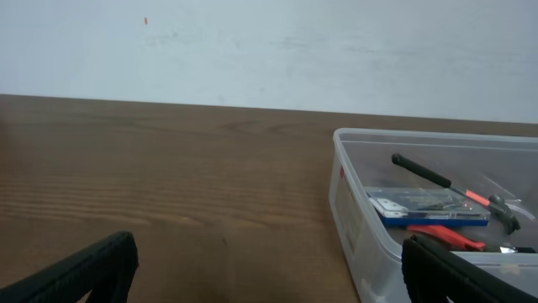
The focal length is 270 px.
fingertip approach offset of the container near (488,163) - 25 cm
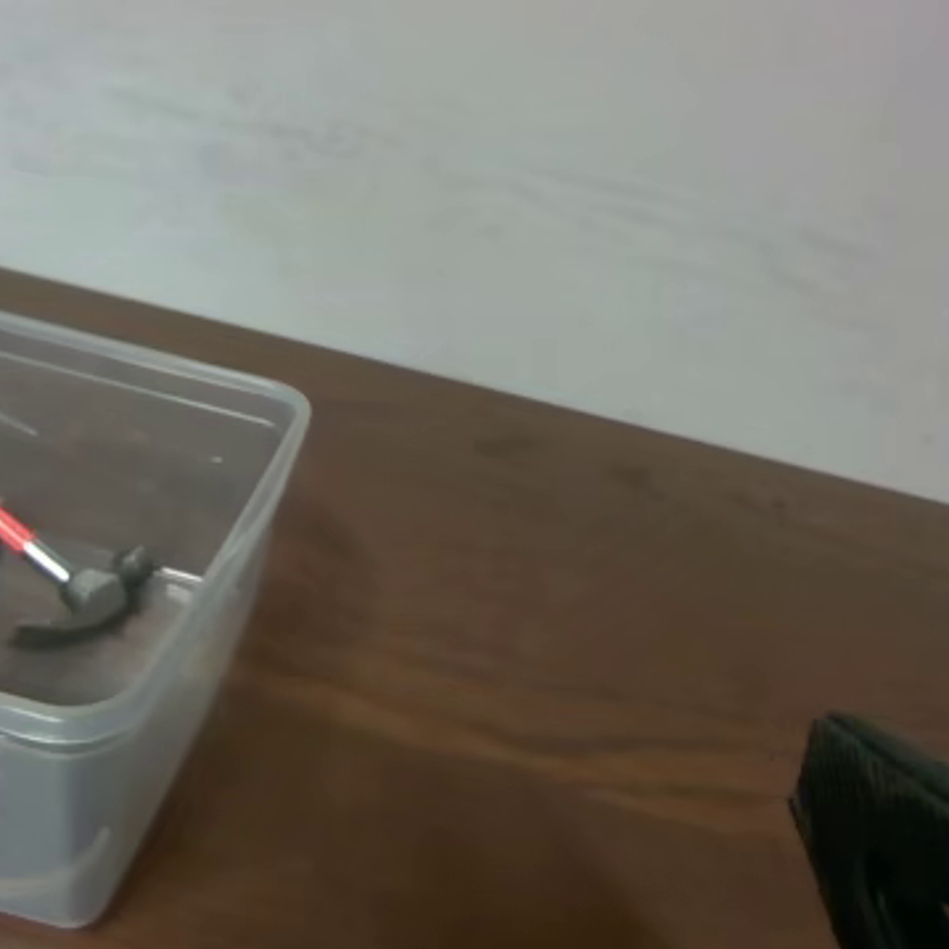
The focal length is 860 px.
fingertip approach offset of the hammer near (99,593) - 22 cm
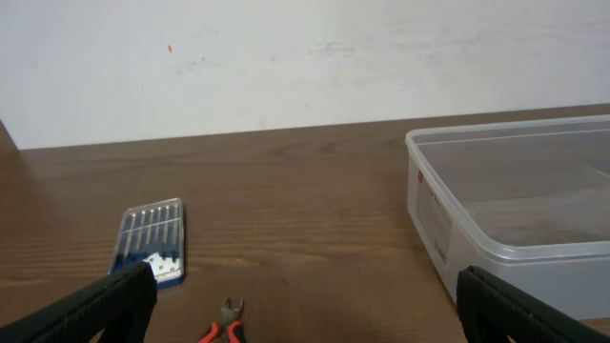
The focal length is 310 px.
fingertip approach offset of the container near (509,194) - 26 cm
